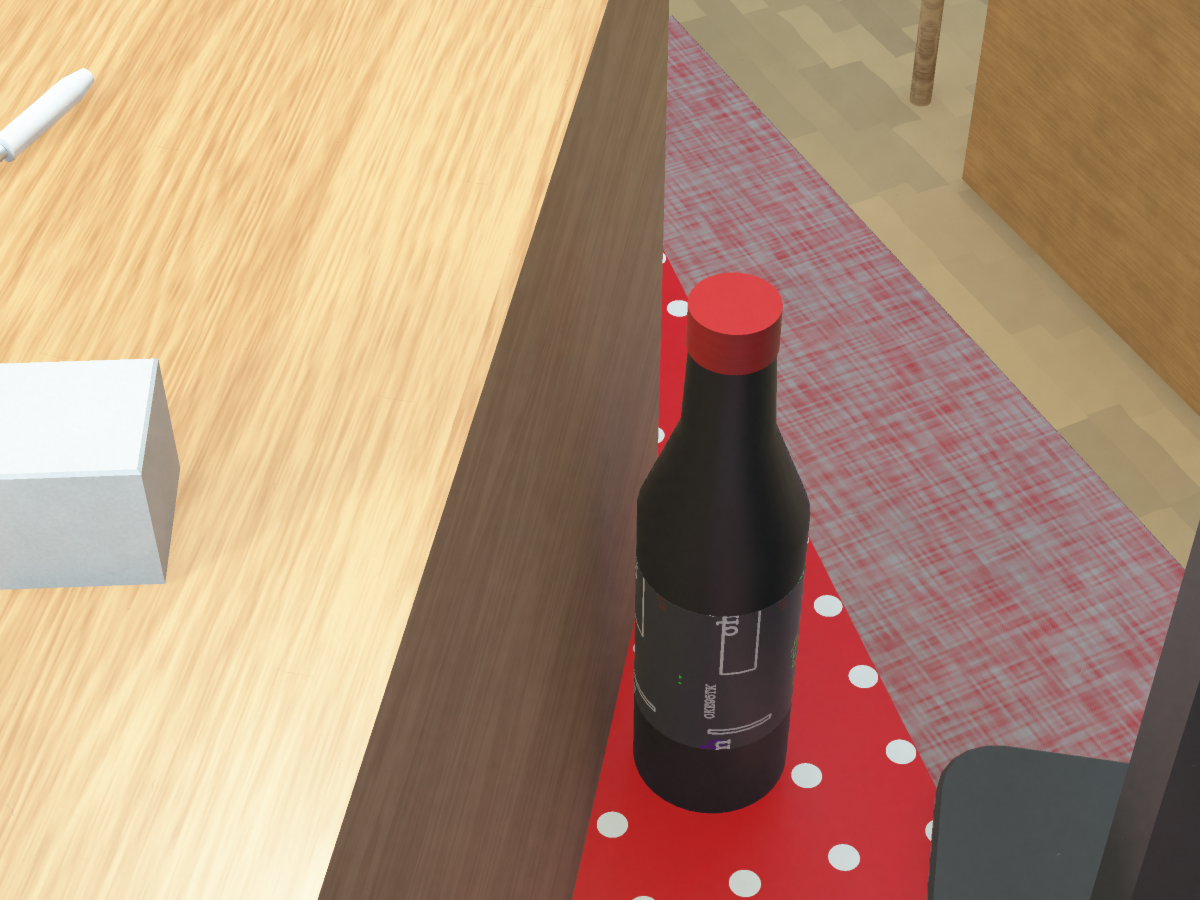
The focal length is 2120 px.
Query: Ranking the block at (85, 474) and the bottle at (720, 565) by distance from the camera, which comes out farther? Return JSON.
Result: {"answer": "bottle"}
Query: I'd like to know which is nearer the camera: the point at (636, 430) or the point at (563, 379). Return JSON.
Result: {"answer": "point at (563, 379)"}
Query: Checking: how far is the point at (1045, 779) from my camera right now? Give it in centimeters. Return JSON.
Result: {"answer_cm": 80.7}
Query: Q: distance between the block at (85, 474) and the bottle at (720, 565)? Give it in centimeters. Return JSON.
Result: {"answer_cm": 32.9}
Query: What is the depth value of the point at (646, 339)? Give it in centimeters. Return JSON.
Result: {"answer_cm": 79.0}
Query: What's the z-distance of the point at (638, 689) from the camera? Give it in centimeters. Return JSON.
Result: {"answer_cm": 78.8}
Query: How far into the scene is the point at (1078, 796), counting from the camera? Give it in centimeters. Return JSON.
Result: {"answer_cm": 80.1}
